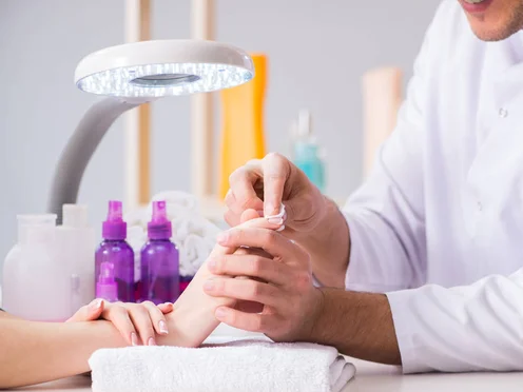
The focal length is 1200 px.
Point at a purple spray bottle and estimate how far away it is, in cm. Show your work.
Pixel: (159, 259)
Endpoints: (159, 201), (159, 302)
Apparent size = 302 − 201 = 101 px
Actual size ≈ 14.1 cm
Distance = focal length × actual size ÷ apparent size = 1200 × 14.1 ÷ 101 = 167.5 cm
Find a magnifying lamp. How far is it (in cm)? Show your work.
Pixel: (138, 89)
Endpoints: (50, 194), (218, 42)
Apparent size = √((218 − 50)² + (194 − 42)²) = 227 px
Actual size ≈ 27.0 cm
Distance = focal length × actual size ÷ apparent size = 1200 × 27.0 ÷ 227 = 142.7 cm
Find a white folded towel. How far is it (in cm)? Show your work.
Pixel: (221, 372)
Endpoints: (93, 372), (354, 372)
Apparent size = 354 − 93 = 261 px
Actual size ≈ 27.4 cm
Distance = focal length × actual size ÷ apparent size = 1200 × 27.4 ÷ 261 = 126.0 cm
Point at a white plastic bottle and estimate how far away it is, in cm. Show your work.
Pixel: (76, 256)
Endpoints: (74, 204), (79, 307)
Apparent size = √((79 − 74)² + (307 − 204)²) = 103 px
Actual size ≈ 13.6 cm
Distance = focal length × actual size ÷ apparent size = 1200 × 13.6 ÷ 103 = 158.4 cm
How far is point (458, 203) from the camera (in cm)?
188.4
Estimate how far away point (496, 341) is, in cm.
141.6
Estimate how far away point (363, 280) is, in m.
1.858
